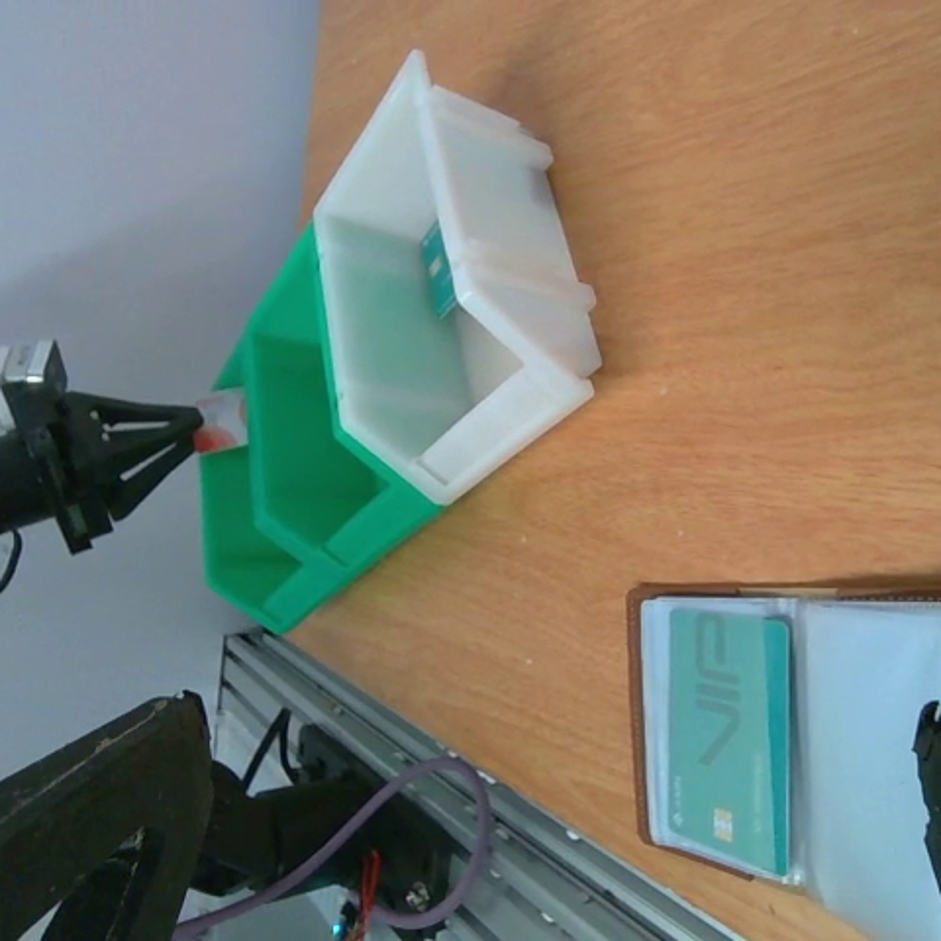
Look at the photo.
Q1. How far is the teal credit card at column 730, row 657 beyond where the jaws currently end, along the gripper axis, in millimeters? Reply in plain English.
A1. 150 millimeters in the pointing direction.

Q2. what sideways move puts the gripper in line with the teal credit card at column 730, row 657, in millimeters? Reply in plain English.
A2. 61 millimeters right, roughly.

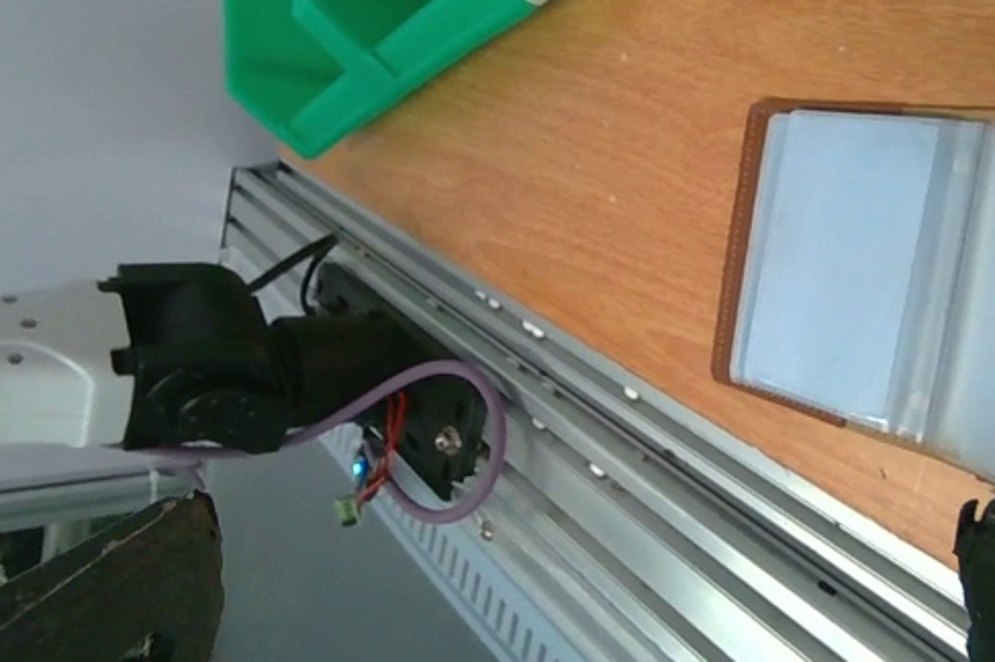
Q3. How far is the card holder at column 949, row 184 beyond where the jaws currently end, along the gripper axis, in millimeters? Reply in plain English.
A3. 147 millimeters in the pointing direction.

Q4. what sideways move puts the gripper in line with the card holder at column 949, row 184, in millimeters? Reply in plain English.
A4. 104 millimeters right, roughly.

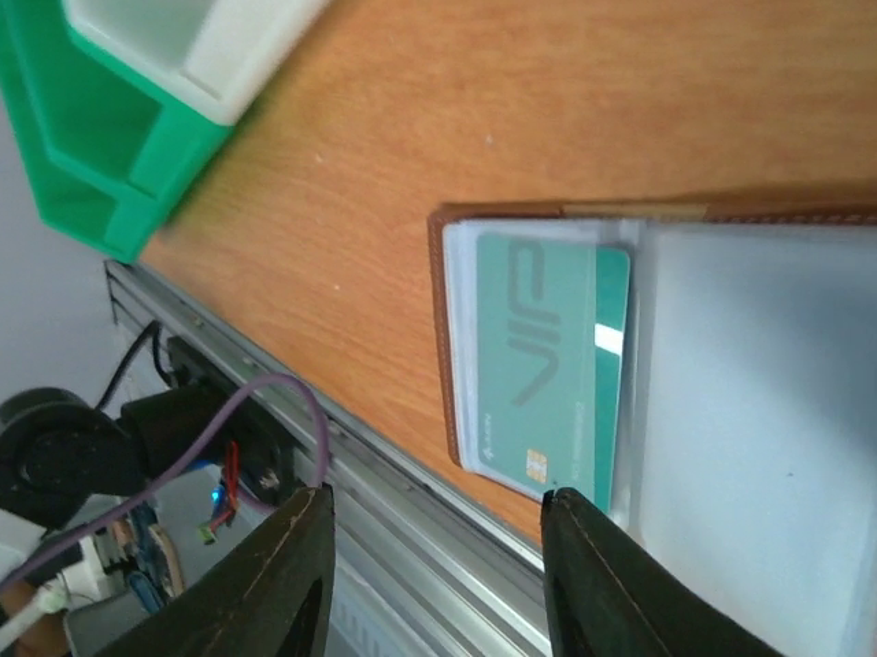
Q5. How far is the teal credit card at column 552, row 297 beyond where the jaws currently end, along the gripper axis, in millimeters? Reply in plain English.
A5. 77 millimeters in the pointing direction.

Q6. what sideways move puts the gripper in line with the teal credit card at column 552, row 297, in millimeters? Reply in plain English.
A6. 34 millimeters right, roughly.

